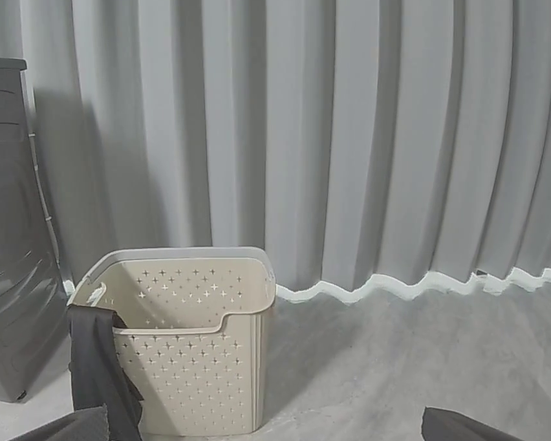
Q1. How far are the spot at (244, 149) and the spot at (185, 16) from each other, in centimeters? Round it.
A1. 42cm

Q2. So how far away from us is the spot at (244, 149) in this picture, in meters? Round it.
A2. 1.00m

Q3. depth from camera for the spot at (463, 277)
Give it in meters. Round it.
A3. 1.21m

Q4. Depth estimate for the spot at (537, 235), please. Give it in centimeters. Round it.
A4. 116cm

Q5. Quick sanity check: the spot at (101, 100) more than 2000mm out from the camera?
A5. nope

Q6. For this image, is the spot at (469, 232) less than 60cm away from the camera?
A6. nope

